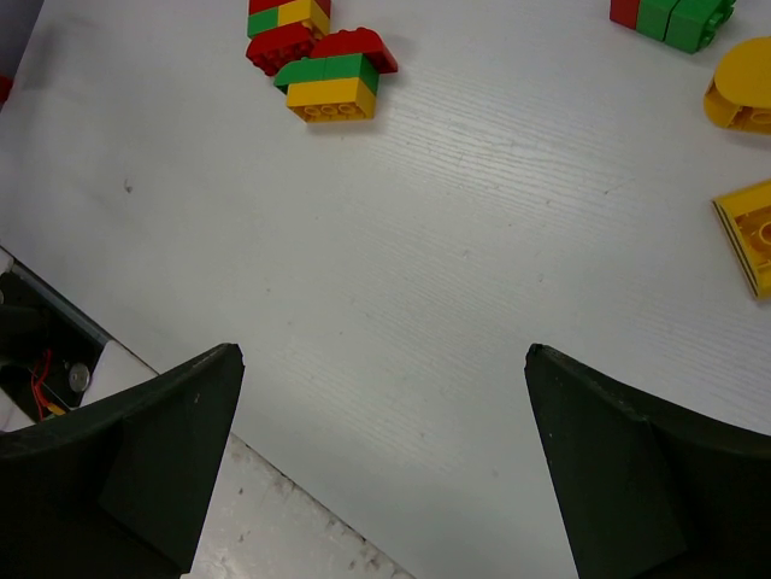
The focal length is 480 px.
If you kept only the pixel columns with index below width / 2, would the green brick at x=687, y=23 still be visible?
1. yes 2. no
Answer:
2.
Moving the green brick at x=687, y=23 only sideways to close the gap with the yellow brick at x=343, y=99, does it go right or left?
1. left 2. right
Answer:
1.
